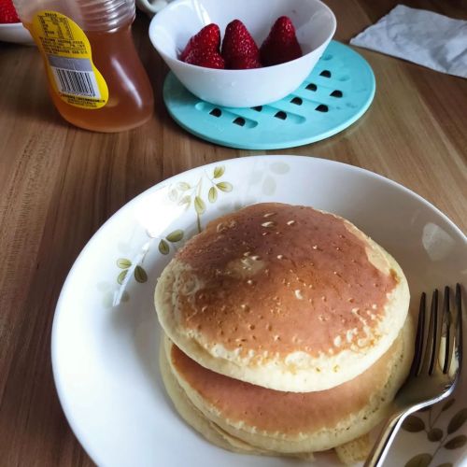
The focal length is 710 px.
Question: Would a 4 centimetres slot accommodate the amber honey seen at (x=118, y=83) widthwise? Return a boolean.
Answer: false

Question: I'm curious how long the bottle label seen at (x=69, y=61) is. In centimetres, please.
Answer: Roughly 7.7 centimetres at its longest.

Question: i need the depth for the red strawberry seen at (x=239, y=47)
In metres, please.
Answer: That's 0.529 metres.

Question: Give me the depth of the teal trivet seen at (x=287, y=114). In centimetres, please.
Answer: 54.1 centimetres, roughly.

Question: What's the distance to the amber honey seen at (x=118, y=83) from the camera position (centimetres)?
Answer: The amber honey seen at (x=118, y=83) sits about 51.7 centimetres away.

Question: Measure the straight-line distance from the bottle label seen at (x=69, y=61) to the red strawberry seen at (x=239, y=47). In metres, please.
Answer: Somewhere around 0.126 metres.

